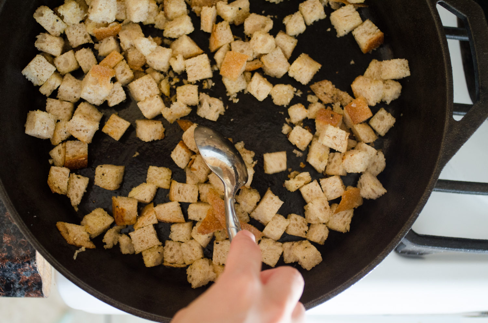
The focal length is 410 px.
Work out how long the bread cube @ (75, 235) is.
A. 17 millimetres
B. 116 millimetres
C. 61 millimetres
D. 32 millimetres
D
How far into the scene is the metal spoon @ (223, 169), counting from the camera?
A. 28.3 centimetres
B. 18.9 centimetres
A
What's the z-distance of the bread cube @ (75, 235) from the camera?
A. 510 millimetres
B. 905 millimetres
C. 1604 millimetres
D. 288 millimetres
D
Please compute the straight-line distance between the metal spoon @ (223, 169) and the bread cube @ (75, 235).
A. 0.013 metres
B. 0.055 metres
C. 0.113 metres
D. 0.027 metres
C
